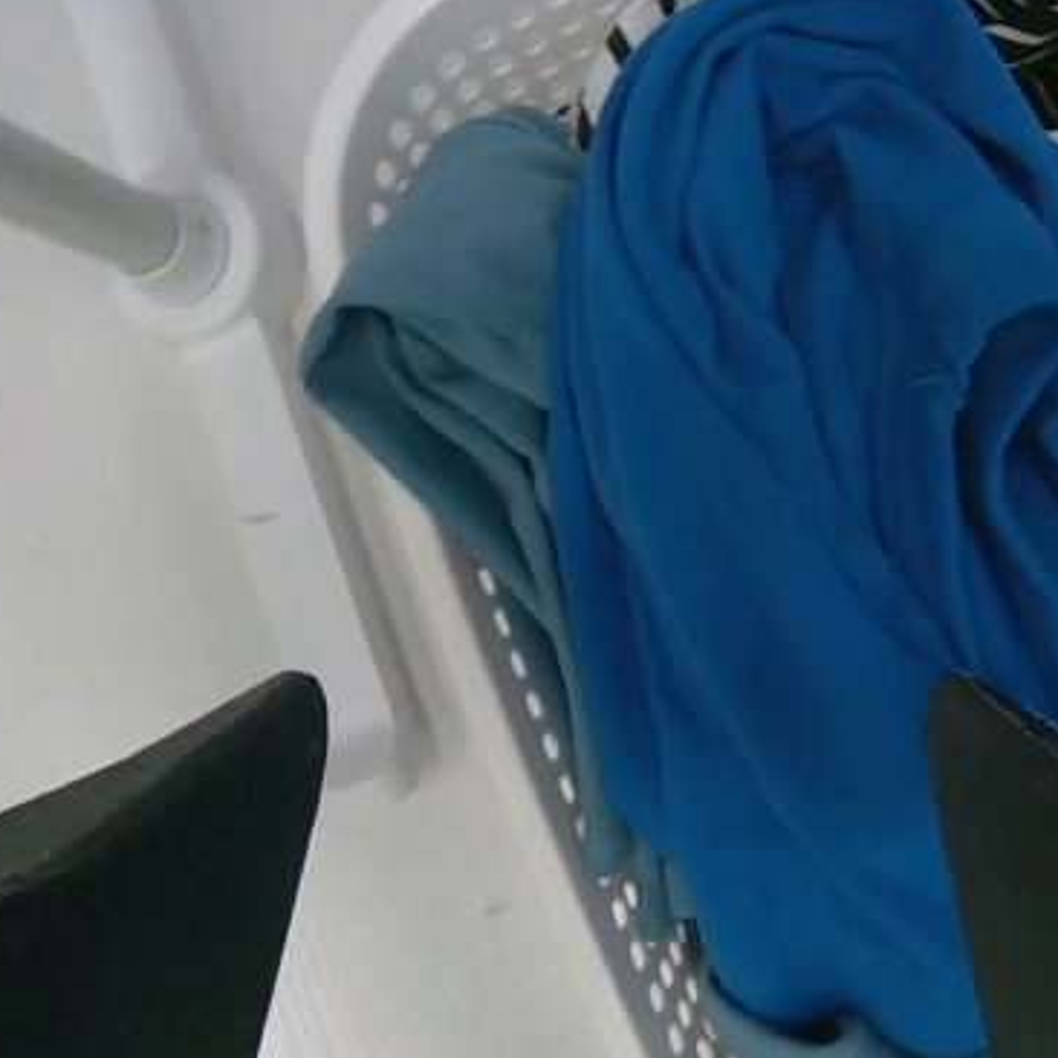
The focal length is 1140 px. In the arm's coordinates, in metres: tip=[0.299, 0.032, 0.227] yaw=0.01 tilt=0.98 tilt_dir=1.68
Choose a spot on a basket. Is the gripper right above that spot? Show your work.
Basket: pixel (498, 21)
Going straight down, the gripper lands at: (684, 674)
Error right in the image ≈ -0.054 m
Error up in the image ≈ 0.171 m
Image right, in the arm's axes = (cos(yaw), sin(yaw)) = (cos(0.01), sin(0.01)) = (1.000, 0.010)
Image up, in the arm's axes = (-sin(yaw), cos(yaw)) = (-0.010, 1.000)
Move = error right × image right + error up × image up = -0.054 × (1.000, 0.010) + 0.171 × (-0.010, 1.000) = (-0.056, 0.170) m
New position = tip + move = (0.299, 0.032) + (-0.056, 0.170) = (0.243, 0.202) m
Distance to move = √((-0.056)² + 0.170²) = 0.179 m
Lined up (within 0.02 m)? 0.179 ≥ 0.02, so no
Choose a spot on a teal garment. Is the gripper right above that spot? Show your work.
Teal garment: pixel (429, 339)
Going straight down, the gripper lands at: (684, 674)
Error right in the image ≈ -0.067 m
Error up in the image ≈ 0.082 m
Image right, in the arm's axes = (cos(yaw), sin(yaw)) = (cos(0.01), sin(0.01)) = (1.000, 0.010)
Image up, in the arm's axes = (-sin(yaw), cos(yaw)) = (-0.010, 1.000)
Move = error right × image right + error up × image up = -0.067 × (1.000, 0.010) + 0.082 × (-0.010, 1.000) = (-0.068, 0.081) m
New position = tip + move = (0.299, 0.032) + (-0.068, 0.081) = (0.231, 0.113) m
Distance to move = √((-0.068)² + 0.081²) = 0.106 m
Lined up (within 0.02 m)? 0.106 ≥ 0.02, so no
